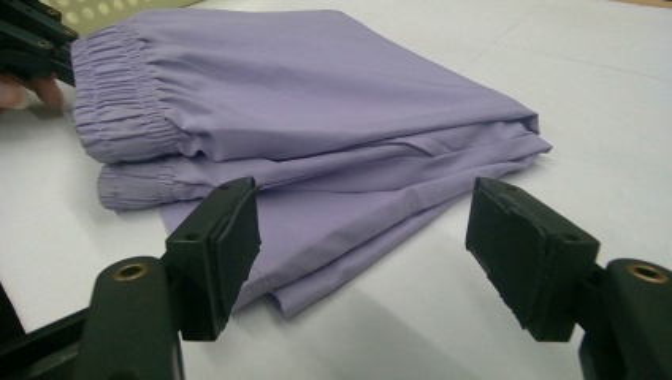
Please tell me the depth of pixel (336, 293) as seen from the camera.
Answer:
13.6 cm
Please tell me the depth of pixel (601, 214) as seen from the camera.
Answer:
15.7 cm
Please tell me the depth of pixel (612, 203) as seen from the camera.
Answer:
16.1 cm
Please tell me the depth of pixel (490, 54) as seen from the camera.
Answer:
27.3 cm
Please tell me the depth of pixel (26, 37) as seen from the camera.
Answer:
20.6 cm
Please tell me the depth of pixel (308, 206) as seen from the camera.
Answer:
15.8 cm
